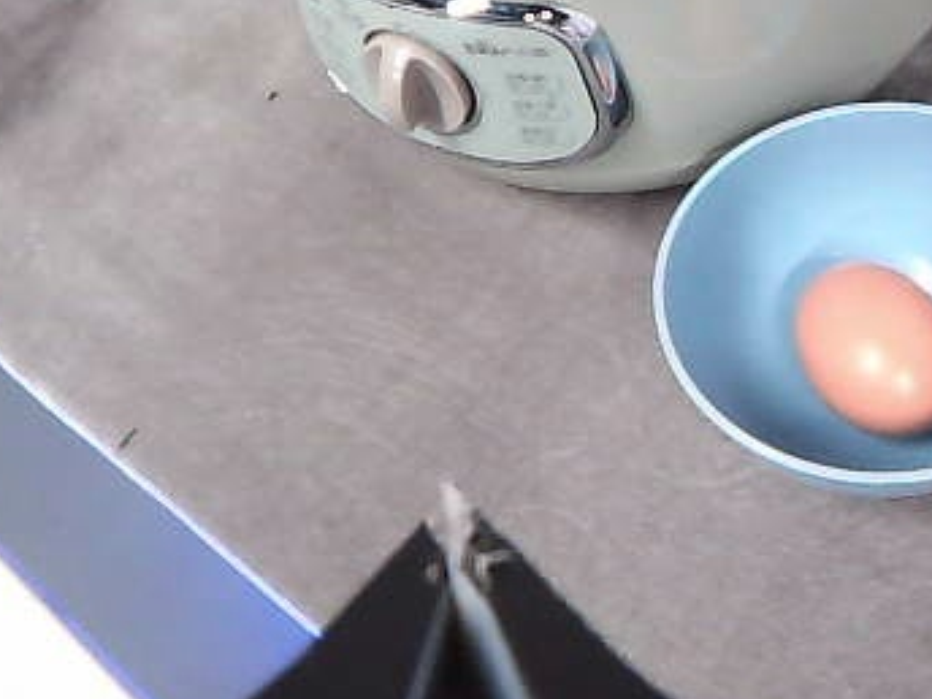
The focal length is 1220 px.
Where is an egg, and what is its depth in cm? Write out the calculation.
Position in the image: (884, 348)
Edges: (825, 403), (931, 297)
Apparent size = √((931 − 825)² + (403 − 297)²) = 150 px
Actual size ≈ 4.2 cm
Depth = focal length × actual size / apparent size = 1220 × 4.2 / 150 = 34.2 cm
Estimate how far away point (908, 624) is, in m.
0.344
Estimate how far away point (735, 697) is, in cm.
34.7
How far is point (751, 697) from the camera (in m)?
0.346
